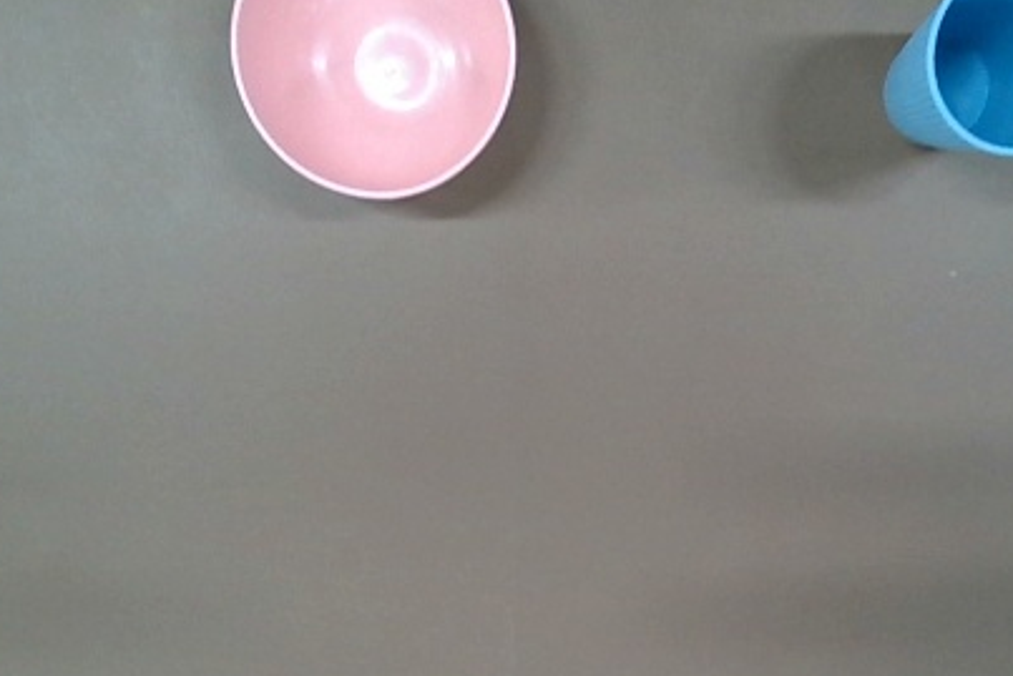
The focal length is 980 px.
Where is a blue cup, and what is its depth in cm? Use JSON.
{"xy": [1009, 71], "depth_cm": 49.0}
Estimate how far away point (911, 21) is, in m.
0.505
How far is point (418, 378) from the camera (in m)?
0.548
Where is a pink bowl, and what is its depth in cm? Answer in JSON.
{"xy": [373, 28], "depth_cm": 49.5}
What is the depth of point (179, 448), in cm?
55.8
